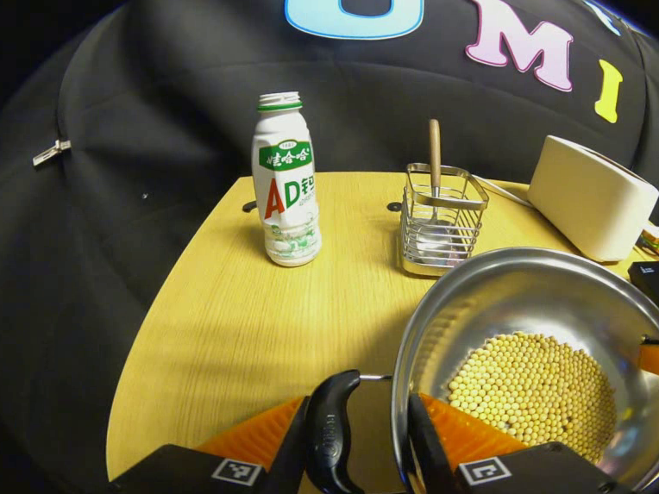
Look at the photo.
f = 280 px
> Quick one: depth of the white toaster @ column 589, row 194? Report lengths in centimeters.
26.6
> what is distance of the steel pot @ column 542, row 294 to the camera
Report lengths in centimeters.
18.4
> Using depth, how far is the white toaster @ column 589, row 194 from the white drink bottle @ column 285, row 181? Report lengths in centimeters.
41.3
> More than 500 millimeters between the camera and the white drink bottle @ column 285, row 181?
no
